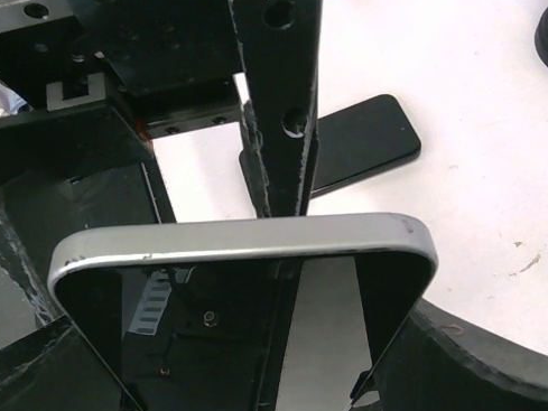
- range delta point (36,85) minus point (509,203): -21.8cm.
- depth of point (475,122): 41.5cm.
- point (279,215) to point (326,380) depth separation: 2.0cm.
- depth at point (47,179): 18.2cm.
